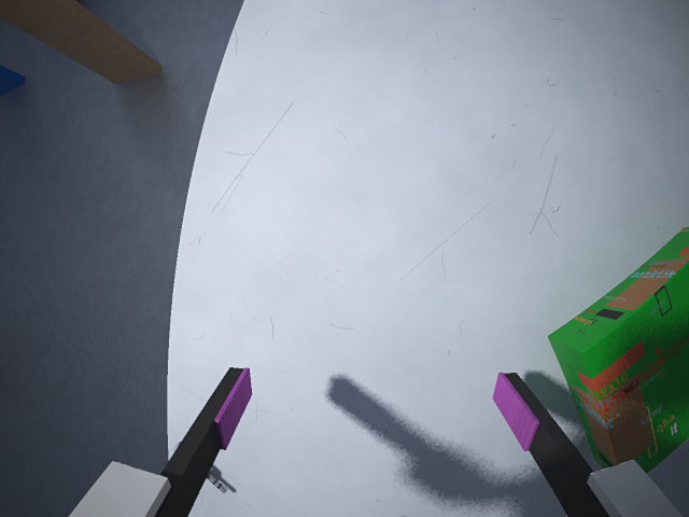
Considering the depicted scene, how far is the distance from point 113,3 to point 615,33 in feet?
6.769

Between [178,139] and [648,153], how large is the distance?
116.1 cm

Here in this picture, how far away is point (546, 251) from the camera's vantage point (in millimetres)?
133

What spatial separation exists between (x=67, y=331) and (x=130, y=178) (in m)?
0.701

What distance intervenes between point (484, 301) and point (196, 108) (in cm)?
112.4

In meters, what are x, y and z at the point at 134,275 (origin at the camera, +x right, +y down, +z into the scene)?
(-0.701, 0.056, 1.000)

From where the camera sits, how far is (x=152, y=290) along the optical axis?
982mm

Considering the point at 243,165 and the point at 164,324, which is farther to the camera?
the point at 164,324

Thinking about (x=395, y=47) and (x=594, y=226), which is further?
(x=395, y=47)

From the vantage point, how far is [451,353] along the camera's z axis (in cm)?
13.9

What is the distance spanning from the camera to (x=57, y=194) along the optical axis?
1.115 meters

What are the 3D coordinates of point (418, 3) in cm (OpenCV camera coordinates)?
(4.0, -13.7, 14.7)

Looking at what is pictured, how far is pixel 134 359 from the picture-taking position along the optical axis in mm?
993

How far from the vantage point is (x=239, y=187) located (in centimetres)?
16.1

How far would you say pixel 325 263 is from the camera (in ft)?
0.496

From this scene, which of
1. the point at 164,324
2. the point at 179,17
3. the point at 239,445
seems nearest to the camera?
the point at 239,445

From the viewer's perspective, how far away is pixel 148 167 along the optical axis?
100.7 centimetres
